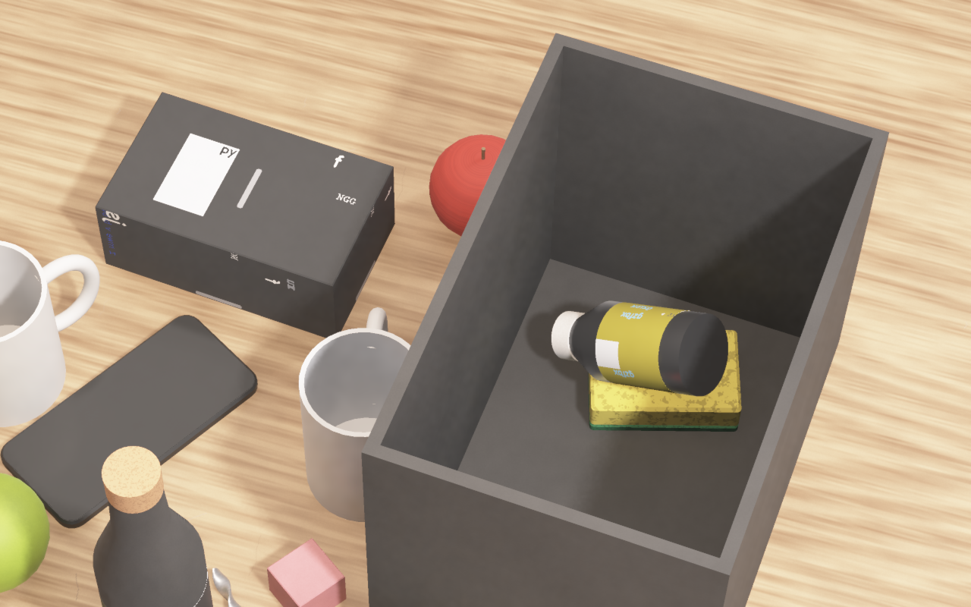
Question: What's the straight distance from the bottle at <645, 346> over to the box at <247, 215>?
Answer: Roughly 0.27 m.

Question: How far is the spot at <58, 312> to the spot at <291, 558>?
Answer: Roughly 0.25 m.

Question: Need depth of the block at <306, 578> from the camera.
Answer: Roughly 1.51 m.

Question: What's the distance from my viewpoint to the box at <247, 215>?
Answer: Roughly 1.61 m.

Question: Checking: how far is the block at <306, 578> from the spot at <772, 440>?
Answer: Roughly 0.32 m.

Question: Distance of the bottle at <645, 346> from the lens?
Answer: Roughly 1.53 m.

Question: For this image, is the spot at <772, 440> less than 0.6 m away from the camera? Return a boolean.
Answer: False

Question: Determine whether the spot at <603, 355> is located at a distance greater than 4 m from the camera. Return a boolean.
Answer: False

